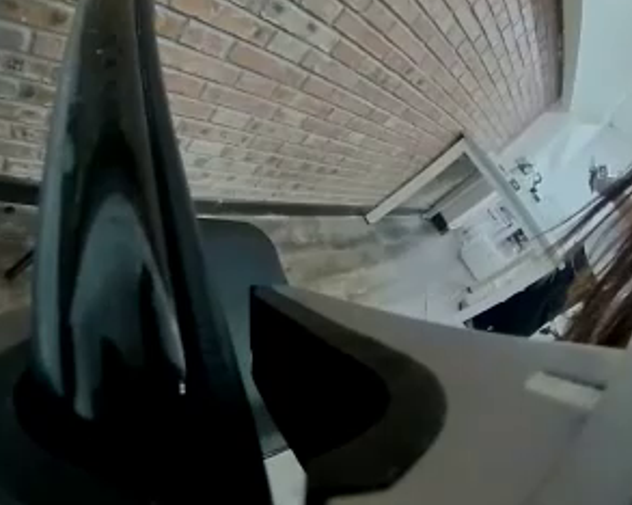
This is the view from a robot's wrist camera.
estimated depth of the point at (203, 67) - 55 centimetres
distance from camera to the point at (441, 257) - 276 centimetres
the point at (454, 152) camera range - 173 centimetres
